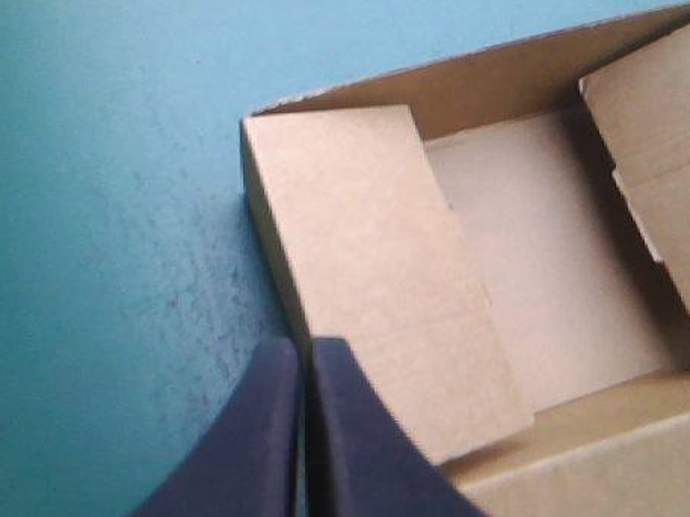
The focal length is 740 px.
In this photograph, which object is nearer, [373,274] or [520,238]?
[373,274]

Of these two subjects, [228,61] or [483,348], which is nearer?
[483,348]

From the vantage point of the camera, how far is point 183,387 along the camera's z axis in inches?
16.67

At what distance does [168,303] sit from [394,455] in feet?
1.200

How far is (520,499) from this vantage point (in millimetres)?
302

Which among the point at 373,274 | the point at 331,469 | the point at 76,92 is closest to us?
the point at 331,469

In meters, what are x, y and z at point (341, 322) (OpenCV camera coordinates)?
(-0.001, 0.027, 0.325)

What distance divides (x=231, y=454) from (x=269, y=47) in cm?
43.7

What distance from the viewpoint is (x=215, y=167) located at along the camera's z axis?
1.510 ft

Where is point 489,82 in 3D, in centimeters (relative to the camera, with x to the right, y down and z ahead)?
(7.8, -9.5, 40.1)

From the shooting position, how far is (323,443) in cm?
9.4

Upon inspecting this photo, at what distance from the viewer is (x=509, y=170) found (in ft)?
1.588

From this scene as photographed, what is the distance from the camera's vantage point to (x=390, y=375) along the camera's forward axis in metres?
0.327

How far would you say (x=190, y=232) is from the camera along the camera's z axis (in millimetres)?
447

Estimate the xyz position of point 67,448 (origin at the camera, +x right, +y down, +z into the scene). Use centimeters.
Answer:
(-14.9, 10.1, 40.6)

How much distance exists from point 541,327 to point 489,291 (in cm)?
3.6

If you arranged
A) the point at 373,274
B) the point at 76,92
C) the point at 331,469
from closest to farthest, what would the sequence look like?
the point at 331,469, the point at 373,274, the point at 76,92

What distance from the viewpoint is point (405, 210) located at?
0.358 m

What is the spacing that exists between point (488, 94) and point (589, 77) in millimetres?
71

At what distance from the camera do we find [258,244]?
451mm

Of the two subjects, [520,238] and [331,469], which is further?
[520,238]

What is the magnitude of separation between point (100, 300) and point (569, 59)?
0.966 ft

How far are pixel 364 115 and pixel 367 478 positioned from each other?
0.988 ft
